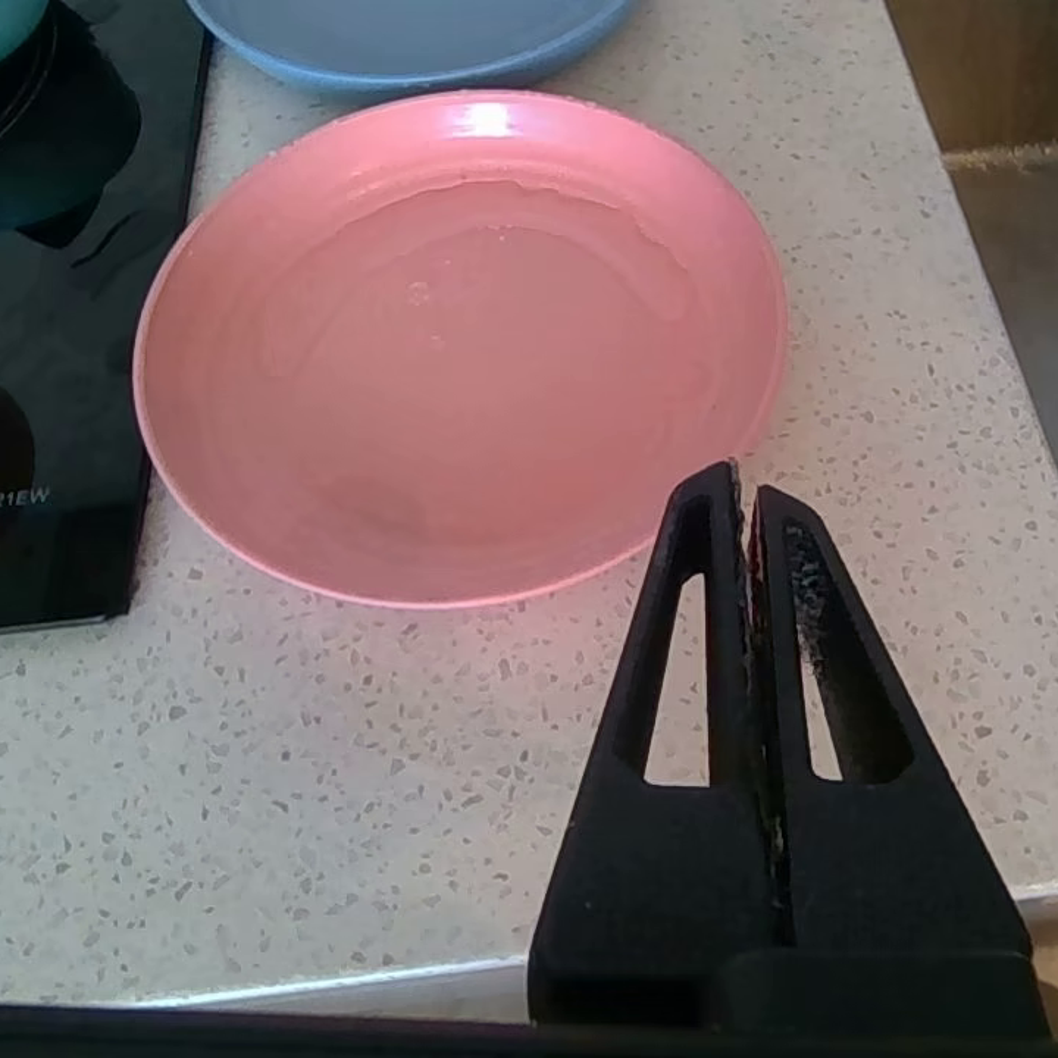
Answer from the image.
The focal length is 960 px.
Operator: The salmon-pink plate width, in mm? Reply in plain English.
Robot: It's about 203 mm across.
